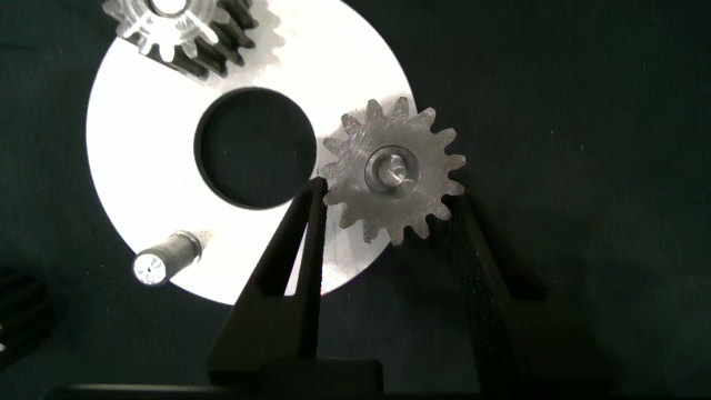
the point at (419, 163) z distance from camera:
4.2 inches
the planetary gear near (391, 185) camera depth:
4.3 inches
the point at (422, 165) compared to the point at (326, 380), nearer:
the point at (326, 380)
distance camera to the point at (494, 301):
3.1 inches
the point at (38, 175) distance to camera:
5.9 inches
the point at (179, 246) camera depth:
5.5 inches
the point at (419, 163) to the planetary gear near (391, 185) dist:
0.4 inches
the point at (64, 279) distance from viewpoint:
6.2 inches
